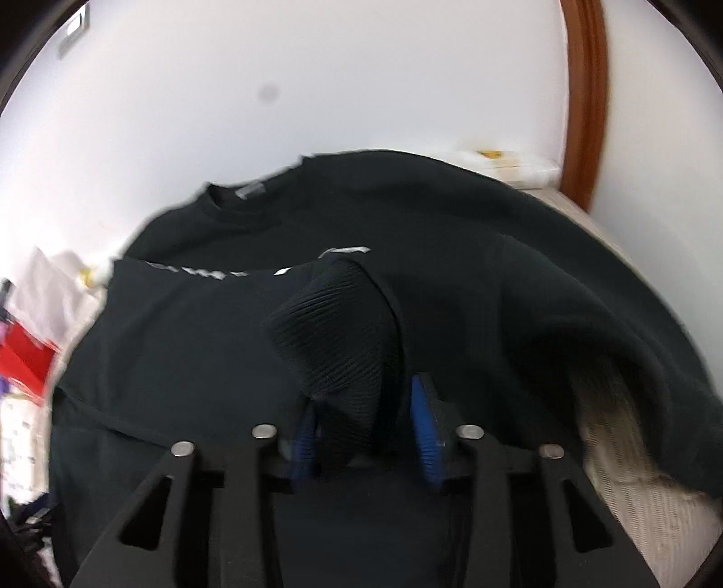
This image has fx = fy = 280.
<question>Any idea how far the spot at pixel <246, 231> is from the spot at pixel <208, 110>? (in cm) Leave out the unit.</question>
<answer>22.9</answer>
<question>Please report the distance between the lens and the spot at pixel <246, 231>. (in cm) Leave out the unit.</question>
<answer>29.8</answer>
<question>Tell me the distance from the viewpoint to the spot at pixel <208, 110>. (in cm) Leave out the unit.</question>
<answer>29.0</answer>
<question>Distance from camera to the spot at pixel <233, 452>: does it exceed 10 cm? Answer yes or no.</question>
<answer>no</answer>
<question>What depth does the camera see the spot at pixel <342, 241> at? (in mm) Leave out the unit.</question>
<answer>268</answer>
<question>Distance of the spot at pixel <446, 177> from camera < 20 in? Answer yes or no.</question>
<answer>yes</answer>
